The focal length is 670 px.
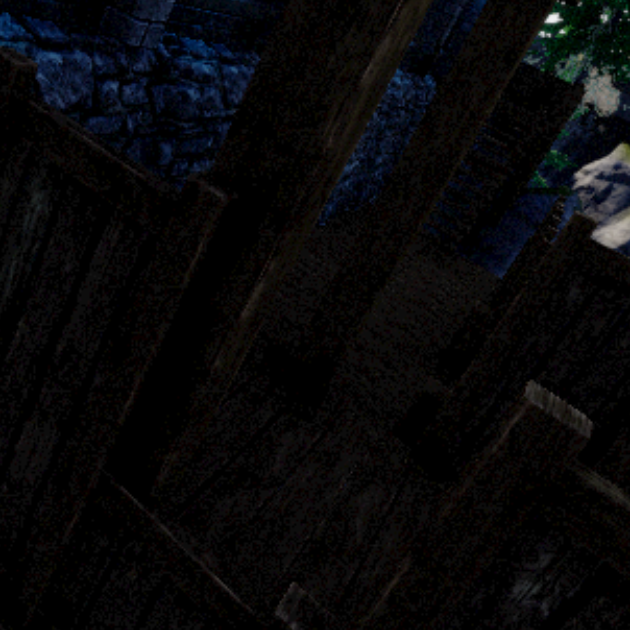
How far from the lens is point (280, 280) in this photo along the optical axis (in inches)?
93.8

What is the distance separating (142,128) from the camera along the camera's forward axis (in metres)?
6.01

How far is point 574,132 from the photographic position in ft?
141

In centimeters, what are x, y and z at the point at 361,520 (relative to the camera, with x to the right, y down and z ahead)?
(23, 126, 482)

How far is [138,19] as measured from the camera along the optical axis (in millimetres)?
5173

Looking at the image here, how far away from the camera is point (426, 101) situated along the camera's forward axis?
1624cm

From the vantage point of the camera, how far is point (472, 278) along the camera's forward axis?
14.2 metres

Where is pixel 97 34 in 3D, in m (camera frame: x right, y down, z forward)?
(-1.90, -2.46, 5.30)

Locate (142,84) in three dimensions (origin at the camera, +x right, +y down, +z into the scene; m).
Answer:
(-1.60, -2.14, 5.79)

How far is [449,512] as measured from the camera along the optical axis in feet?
6.79

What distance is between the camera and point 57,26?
4925mm

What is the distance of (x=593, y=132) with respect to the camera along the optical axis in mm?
41341
